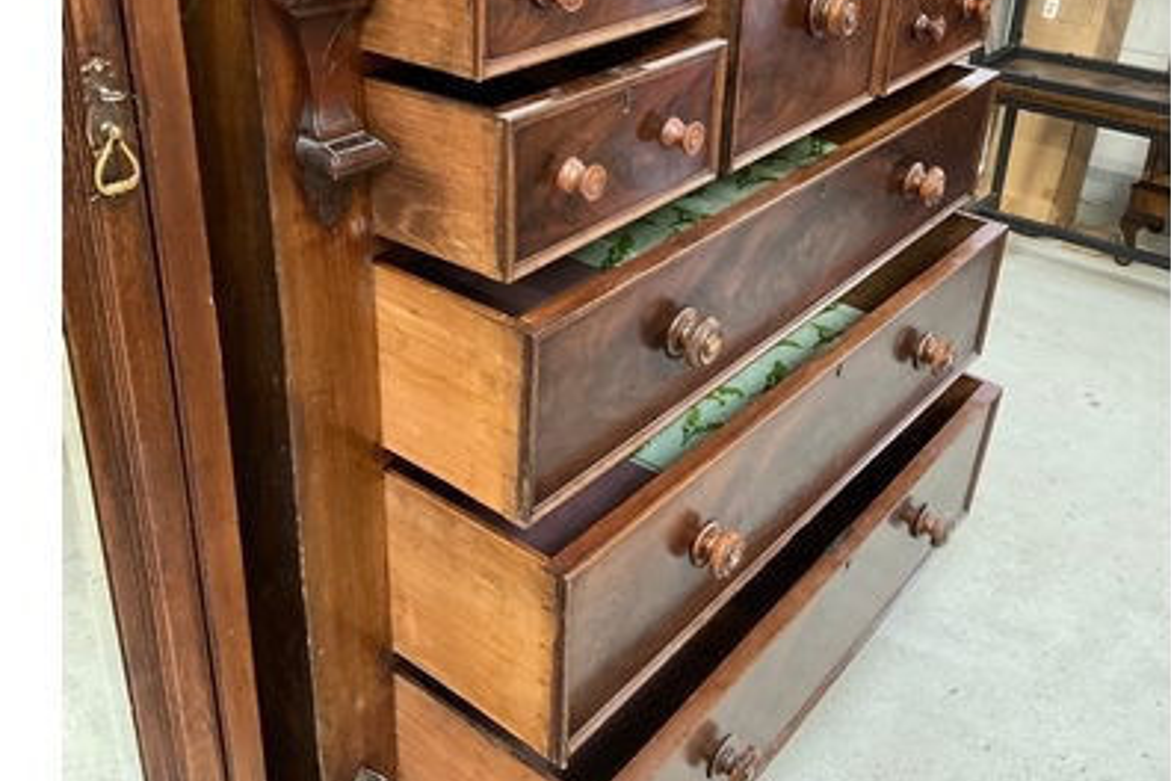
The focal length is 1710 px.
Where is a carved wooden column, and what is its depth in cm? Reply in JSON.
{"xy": [326, 386], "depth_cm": 155.9}
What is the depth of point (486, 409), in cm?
153.9
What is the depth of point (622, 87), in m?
1.534
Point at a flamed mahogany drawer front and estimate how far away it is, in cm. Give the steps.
Pixel: (637, 312)
Endpoints: (388, 448), (986, 128)
Size in the image = √((986 − 388)² + (448 − 128)²) = 678 px
Physical size ≈ 65.0 cm
Distance = focal length × physical size ÷ size in the image = 1710 × 65.0 ÷ 678 = 163.9 cm
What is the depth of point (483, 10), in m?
1.381
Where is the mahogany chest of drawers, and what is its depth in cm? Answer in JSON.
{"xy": [575, 208], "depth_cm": 152.6}
